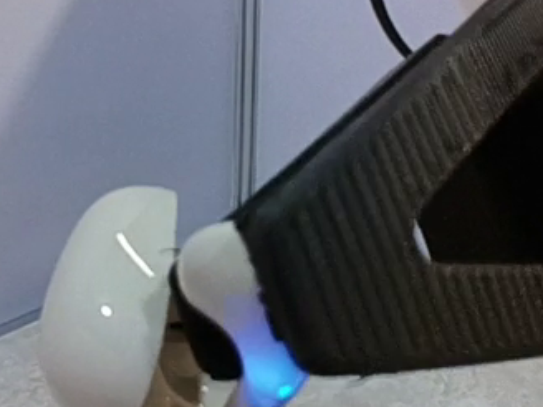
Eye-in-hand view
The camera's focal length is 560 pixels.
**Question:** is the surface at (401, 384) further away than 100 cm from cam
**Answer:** No

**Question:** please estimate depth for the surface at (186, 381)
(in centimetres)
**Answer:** 7.6 cm

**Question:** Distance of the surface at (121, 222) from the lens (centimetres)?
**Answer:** 8.3 cm

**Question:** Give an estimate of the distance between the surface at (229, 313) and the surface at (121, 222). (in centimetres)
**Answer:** 3.2 cm

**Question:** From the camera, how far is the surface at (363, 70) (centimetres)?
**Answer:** 89.8 cm

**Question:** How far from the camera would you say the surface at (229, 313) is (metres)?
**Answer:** 0.059 m

